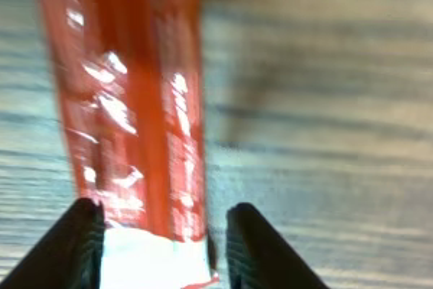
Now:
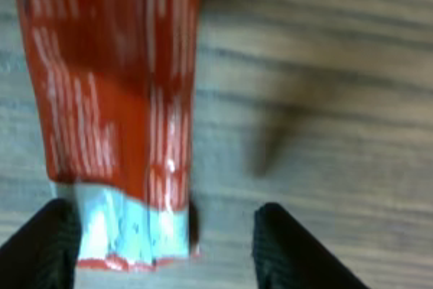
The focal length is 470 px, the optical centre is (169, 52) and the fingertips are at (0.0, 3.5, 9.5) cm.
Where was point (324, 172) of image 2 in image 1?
[319, 204]
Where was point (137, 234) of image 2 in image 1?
[161, 267]
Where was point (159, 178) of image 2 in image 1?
[180, 214]
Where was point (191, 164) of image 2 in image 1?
[206, 200]
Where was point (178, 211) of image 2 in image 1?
[197, 243]
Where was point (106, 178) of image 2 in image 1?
[134, 220]
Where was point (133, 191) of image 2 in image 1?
[157, 229]
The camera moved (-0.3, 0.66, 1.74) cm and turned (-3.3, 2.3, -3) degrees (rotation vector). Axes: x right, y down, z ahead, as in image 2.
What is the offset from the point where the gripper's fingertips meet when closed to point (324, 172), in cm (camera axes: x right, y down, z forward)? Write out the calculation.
Match in image 1: (319, 204)
Lens distortion: small
With the camera's turn undone = (319, 204) rotated by (3.3, -2.3, 3) degrees = (289, 180)
Shift in x = 289 - 324 = -35 px
Pixels from centre = 289 - 169 = 120 px
Depth = (focal length * move right - pixels from centre * move ahead) / shift = (470 * (-0.3) - 120 * 1.74) / (-35) = (-141 - 208.8) / (-35) = -349.8 / (-35) = 10.0 cm
Right of the camera = (x - centre x) * depth / focal length = (324 - 169) * 10.0 / 470 = 3.3 cm
Down from the camera = (y - centre y) * depth / focal length = (172 - 52) * 10.0 / 470 = 2.6 cm
Offset = (right, down, depth) - fingertips = (3.3, 2.6, 10.0) - (0.0, 3.5, 9.5) = (3.3, -0.9, 0.5) cm
Between the fingers? maybe
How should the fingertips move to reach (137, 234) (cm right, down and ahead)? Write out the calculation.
Match in image 1: (161, 267)
Lens distortion: small
With the camera's turn undone = (161, 267) rotated by (3.3, -2.3, 3) degrees = (132, 234)
Shift in x = 132 - 137 = -5 px, too small to triangulate
Estimated depth ~ 9.9 cm
Right of the camera = (x - centre x) * depth / focal length = (137 - 169) * 9.9 / 470 = -0.7 cm
Down from the camera = (y - centre y) * depth / focal length = (234 - 52) * 9.9 / 470 = 3.8 cm
Offset = (right, down, depth) - fingertips = (-0.7, 3.8, 9.9) - (0.0, 3.5, 9.5) = (-0.7, 0.3, 0.4) cm
Between the fingers? yes
